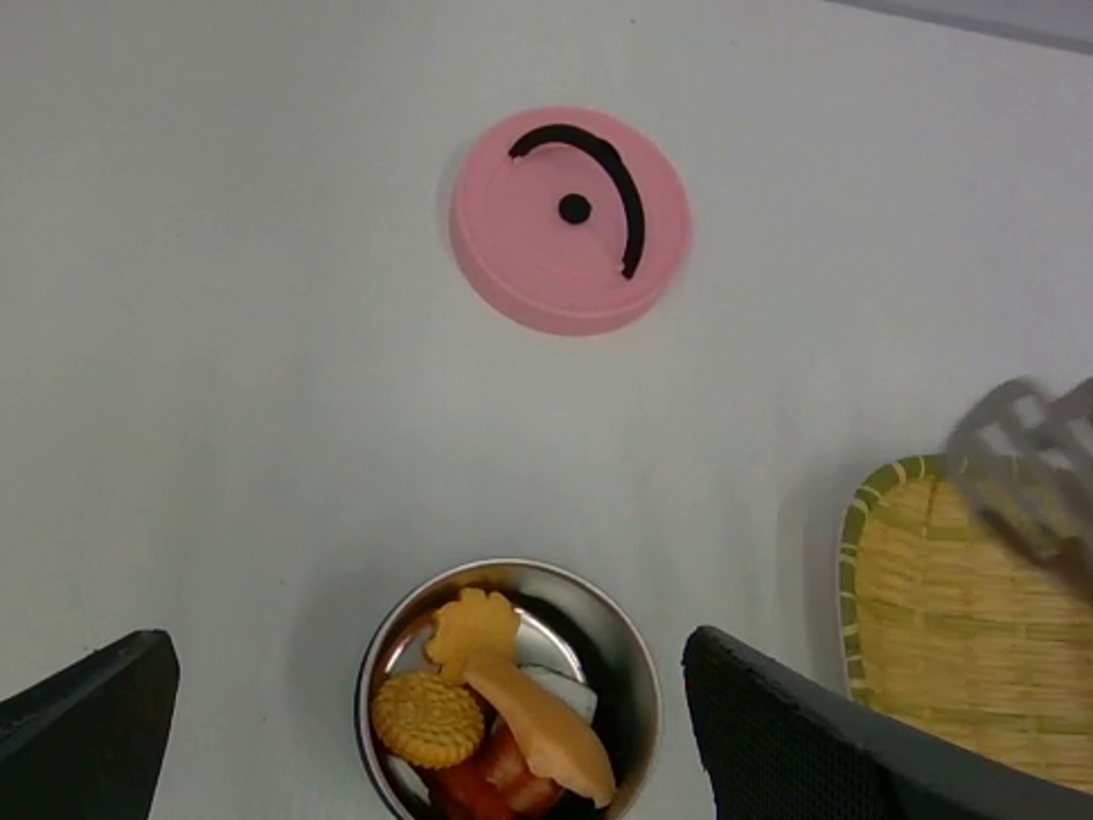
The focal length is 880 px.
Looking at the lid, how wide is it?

12.0 centimeters

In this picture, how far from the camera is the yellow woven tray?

42.2 centimeters

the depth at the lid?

44.3 centimeters

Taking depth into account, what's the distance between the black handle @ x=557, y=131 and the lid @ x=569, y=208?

4.1 centimeters

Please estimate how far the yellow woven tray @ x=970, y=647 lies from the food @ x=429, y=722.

27.1 centimeters

